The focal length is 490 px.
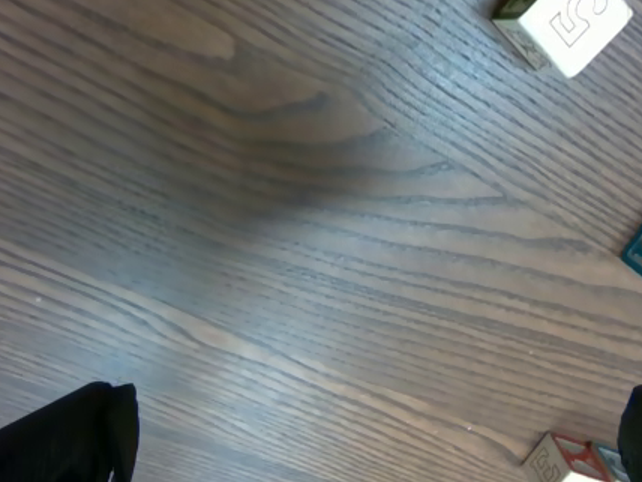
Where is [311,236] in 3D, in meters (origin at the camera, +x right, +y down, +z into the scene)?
(-0.004, -0.002, 0.224)

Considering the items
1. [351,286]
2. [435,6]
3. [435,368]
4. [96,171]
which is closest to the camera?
[435,6]

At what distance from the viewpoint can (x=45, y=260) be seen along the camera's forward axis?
0.740ft

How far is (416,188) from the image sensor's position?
21.6cm

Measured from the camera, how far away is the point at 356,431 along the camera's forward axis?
272 mm

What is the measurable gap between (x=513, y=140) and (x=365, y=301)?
10.1cm

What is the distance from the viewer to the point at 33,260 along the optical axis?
0.23 m

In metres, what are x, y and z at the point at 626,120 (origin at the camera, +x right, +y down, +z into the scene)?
(0.135, -0.053, 0.205)

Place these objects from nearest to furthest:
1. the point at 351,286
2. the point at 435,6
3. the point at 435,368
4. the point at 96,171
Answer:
the point at 435,6 → the point at 96,171 → the point at 351,286 → the point at 435,368

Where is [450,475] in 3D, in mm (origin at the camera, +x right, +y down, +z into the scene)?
(79, 141, 288)

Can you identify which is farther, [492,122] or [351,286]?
[351,286]

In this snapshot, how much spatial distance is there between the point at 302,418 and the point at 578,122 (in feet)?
0.66

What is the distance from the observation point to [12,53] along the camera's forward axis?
7.54 inches

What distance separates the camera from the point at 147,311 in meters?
0.24

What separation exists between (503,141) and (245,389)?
0.579 feet

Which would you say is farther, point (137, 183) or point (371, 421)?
point (371, 421)

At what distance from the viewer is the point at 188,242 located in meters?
0.22

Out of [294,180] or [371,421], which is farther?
[371,421]

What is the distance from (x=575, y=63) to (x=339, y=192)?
0.10 m

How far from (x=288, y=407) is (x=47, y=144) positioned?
16.9 centimetres

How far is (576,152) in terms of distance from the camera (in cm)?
21.0

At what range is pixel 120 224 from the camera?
0.22 metres

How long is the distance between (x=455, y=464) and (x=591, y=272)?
0.458 feet
